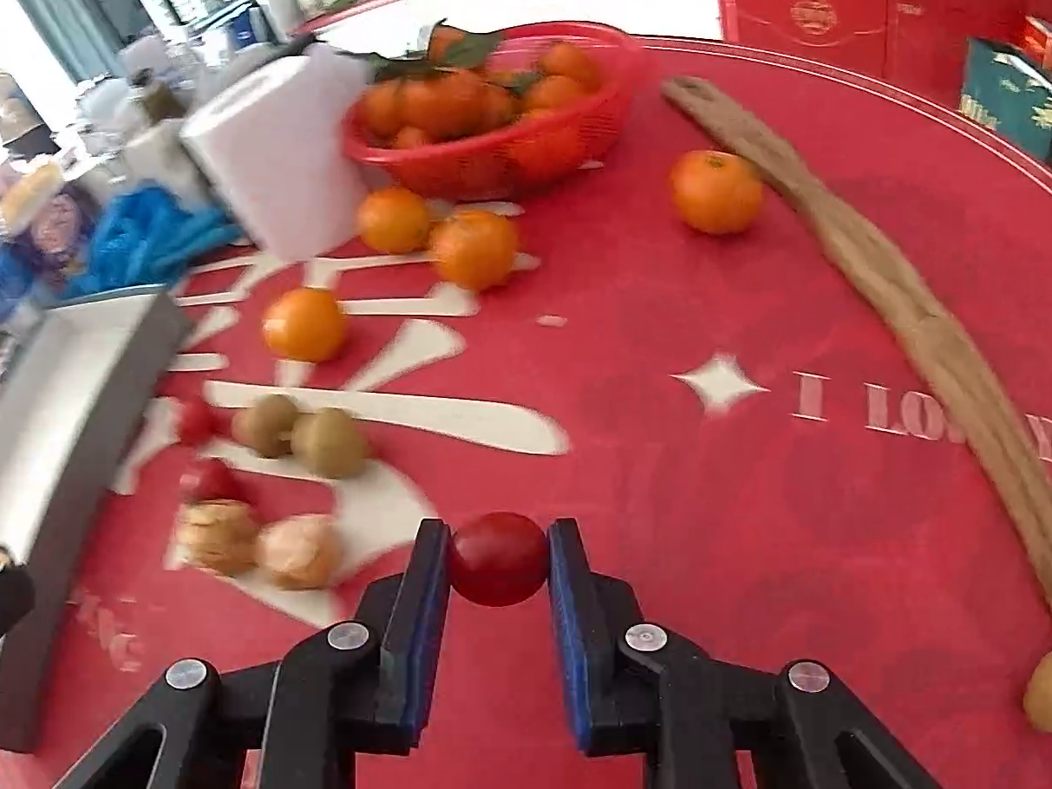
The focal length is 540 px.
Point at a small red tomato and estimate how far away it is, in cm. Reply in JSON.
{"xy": [499, 557], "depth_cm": 10.4}
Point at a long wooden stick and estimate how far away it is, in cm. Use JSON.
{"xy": [954, 361], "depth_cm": 13.6}
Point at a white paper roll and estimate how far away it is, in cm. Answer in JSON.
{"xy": [282, 153], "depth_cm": 23.4}
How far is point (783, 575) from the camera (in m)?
0.131
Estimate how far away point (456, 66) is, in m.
0.235
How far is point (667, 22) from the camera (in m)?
1.168
